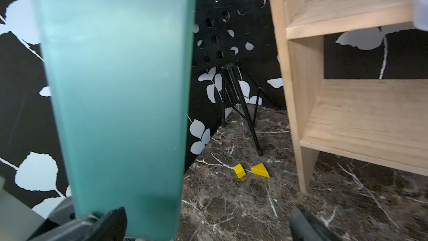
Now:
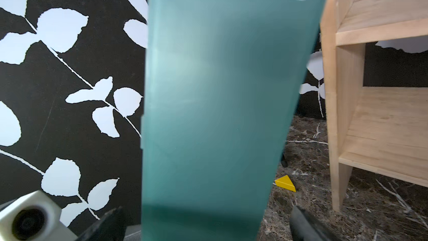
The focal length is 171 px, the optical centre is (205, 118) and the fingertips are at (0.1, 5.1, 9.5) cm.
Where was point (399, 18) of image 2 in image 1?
[331, 17]
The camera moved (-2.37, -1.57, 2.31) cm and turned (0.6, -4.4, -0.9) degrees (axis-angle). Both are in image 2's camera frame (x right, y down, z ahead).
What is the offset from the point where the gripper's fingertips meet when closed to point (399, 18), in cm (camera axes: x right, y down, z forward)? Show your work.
Same point in image 1: (331, 17)
Lens distortion: small
With the camera's turn undone = (331, 17) rotated by (-0.6, 4.4, 0.9) degrees = (353, 15)
Disparity in x = 353 - 399 = -46 px
Pixels from centre = 353 - 205 = 148 px
Depth = (focal length · move right - pixels from centre · move ahead) / disparity = (171 · (-2.37) - 148 · 2.31) / (-46) = (-405.27 - 341.88) / (-46) = -747.15 / (-46) = 16.2 cm
Right of the camera ≈ 18.5 cm
Down from the camera ≈ -8.8 cm
Offset = (right, down, depth) - fingertips = (18.5, -8.8, 16.2) - (0.1, 5.1, 9.5) = (18.4, -13.9, 6.7) cm
Between the fingers? no
